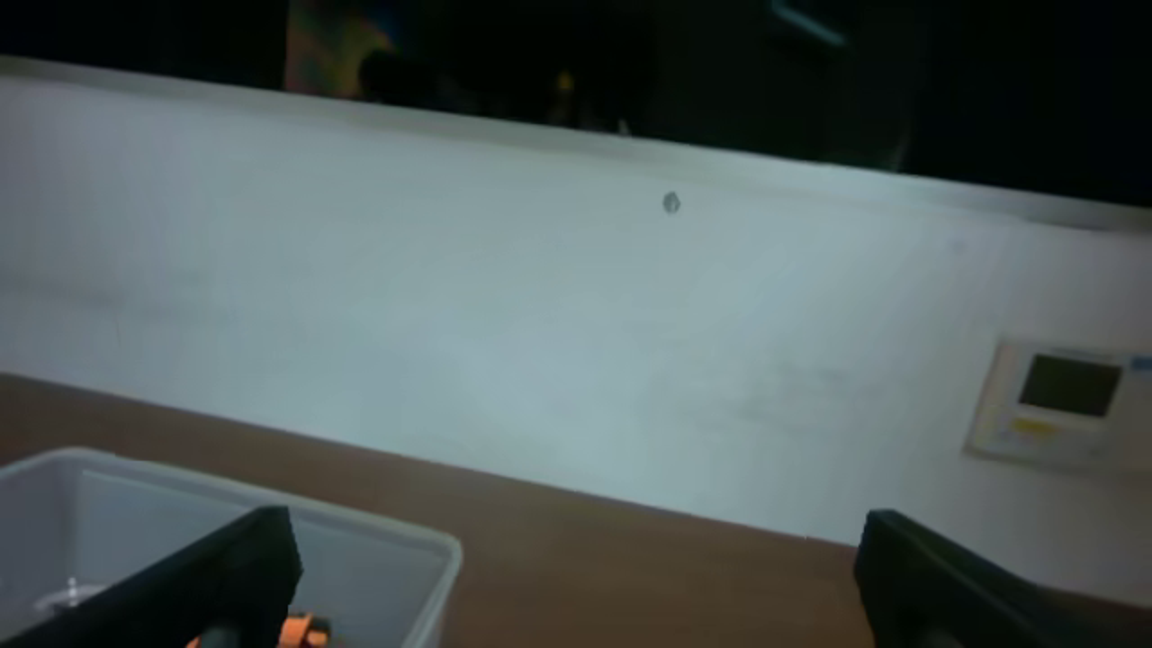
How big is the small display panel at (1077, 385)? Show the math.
Actual span ≈ 8.1 cm
Endpoints: (1027, 376), (1113, 392)
Span in the image = sqrt((1113 - 1027)^2 + (392 - 376)^2) = 87 px
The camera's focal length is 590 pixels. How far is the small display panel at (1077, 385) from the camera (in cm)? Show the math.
Depth = focal length * actual span / span in the image = 590 * 8.1 / 87 = 54.9 cm
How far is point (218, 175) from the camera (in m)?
0.675
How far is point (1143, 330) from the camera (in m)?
0.560
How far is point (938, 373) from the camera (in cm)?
60.0
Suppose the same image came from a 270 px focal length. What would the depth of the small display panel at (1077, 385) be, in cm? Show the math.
Depth = focal length * actual span / span in the image = 270 * 8.1 / 87 = 25.1 cm
